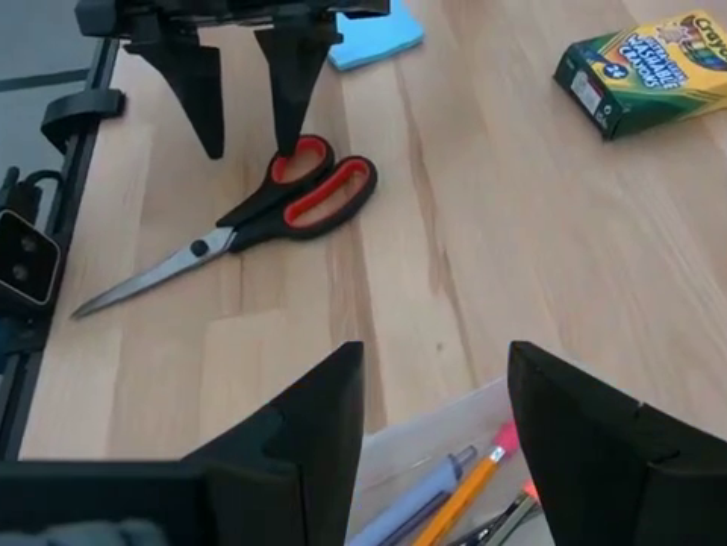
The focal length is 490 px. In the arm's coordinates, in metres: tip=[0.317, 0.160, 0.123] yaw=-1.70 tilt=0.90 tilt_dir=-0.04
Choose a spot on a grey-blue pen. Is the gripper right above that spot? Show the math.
Grey-blue pen: pixel (438, 484)
Going straight down, the gripper lands at: (444, 462)
Offset right in the image ≈ -0.003 m
Offset up in the image ≈ -0.009 m
Image right, in the arm's axes = (cos(yaw), sin(yaw)) = (cos(-1.70), sin(-1.70)) = (-0.129, -0.992)
Image up, in the arm's axes = (-sin(yaw), cos(yaw)) = (0.992, -0.129)
Move = offset right · image right + offset up · image up = -0.003 · (-0.129, -0.992) + (-0.009) · (0.992, -0.129) = (-0.009, 0.004) m
Goal = tip + move = (0.317, 0.160) + (-0.009, 0.004) = (0.308, 0.164) m
Distance to move = √((-0.009)² + 0.004²) = 0.010 m
Lined up (within 0.02 m)? 0.010 < 0.02, so yes
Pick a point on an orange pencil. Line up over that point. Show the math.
Orange pencil: pixel (505, 440)
Going straight down, the gripper lands at: (444, 462)
Offset right in the image ≈ 0.028 m
Offset up in the image ≈ 0.009 m
Image right, in the arm's axes = (cos(yaw), sin(yaw)) = (cos(-1.70), sin(-1.70)) = (-0.129, -0.992)
Image up, in the arm's axes = (-sin(yaw), cos(yaw)) = (0.992, -0.129)
Move = offset right · image right + offset up · image up = 0.028 · (-0.129, -0.992) + 0.009 · (0.992, -0.129) = (0.005, -0.029) m
Goal = tip + move = (0.317, 0.160) + (0.005, -0.029) = (0.322, 0.131) m
Distance to move = √(0.005² + (-0.029)²) = 0.029 m
Lined up to begin with (within 0.02 m)? 0.029 ≥ 0.02, so no
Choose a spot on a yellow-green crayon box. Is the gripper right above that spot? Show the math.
Yellow-green crayon box: pixel (667, 70)
Going straight down, the gripper lands at: (444, 462)
Offset right in the image ≈ 0.154 m
Offset up in the image ≈ 0.232 m
Image right, in the arm's axes = (cos(yaw), sin(yaw)) = (cos(-1.70), sin(-1.70)) = (-0.129, -0.992)
Image up, in the arm's axes = (-sin(yaw), cos(yaw)) = (0.992, -0.129)
Move = offset right · image right + offset up · image up = 0.154 · (-0.129, -0.992) + 0.232 · (0.992, -0.129) = (0.210, -0.183) m
Goal = tip + move = (0.317, 0.160) + (0.210, -0.183) = (0.527, -0.023) m
Distance to move = √(0.210² + (-0.183)²) = 0.279 m
Lined up (within 0.02 m)? 0.279 ≥ 0.02, so no
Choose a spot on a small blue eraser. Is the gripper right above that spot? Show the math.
Small blue eraser: pixel (380, 37)
Going straight down, the gripper lands at: (444, 462)
Offset right in the image ≈ -0.032 m
Offset up in the image ≈ 0.314 m
Image right, in the arm's axes = (cos(yaw), sin(yaw)) = (cos(-1.70), sin(-1.70)) = (-0.129, -0.992)
Image up, in the arm's axes = (-sin(yaw), cos(yaw)) = (0.992, -0.129)
Move = offset right · image right + offset up · image up = -0.032 · (-0.129, -0.992) + 0.314 · (0.992, -0.129) = (0.316, -0.009) m
Goal = tip + move = (0.317, 0.160) + (0.316, -0.009) = (0.633, 0.151) m
Distance to move = √(0.316² + (-0.009)²) = 0.316 m
Lined up (within 0.02 m)? 0.316 ≥ 0.02, so no
